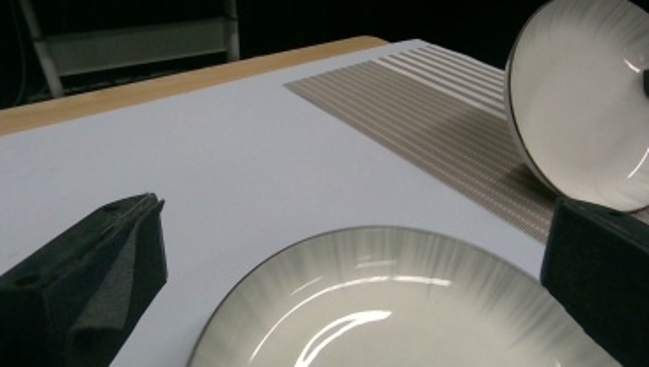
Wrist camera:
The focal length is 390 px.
The distance between the lens and the spot at pixel column 328, row 242 is 20.4 centimetres.
Of the spot at pixel column 231, row 77 and the spot at pixel column 148, row 29, the one with the larger depth is the spot at pixel column 148, row 29.
The estimated depth of the spot at pixel column 346, row 335 from the camera is 19.2 centimetres.
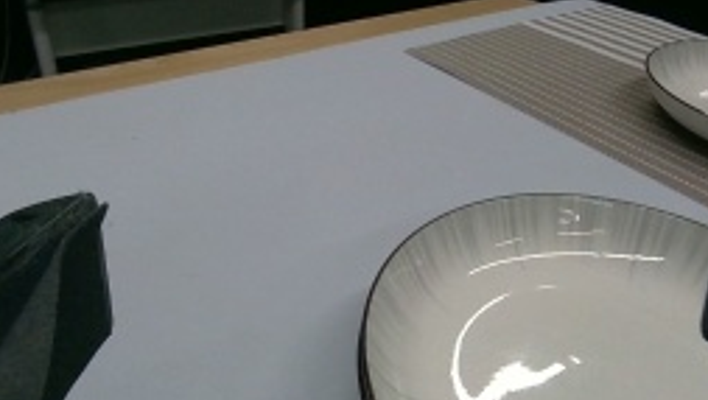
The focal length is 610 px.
The distance between the lens and the spot at pixel column 177, row 253 is 28.6 centimetres.
Of the spot at pixel column 359, row 141 and the spot at pixel column 146, row 188, the one with the larger depth is the spot at pixel column 359, row 141.
The estimated depth of the spot at pixel column 692, row 82 from the camera is 48.2 centimetres.
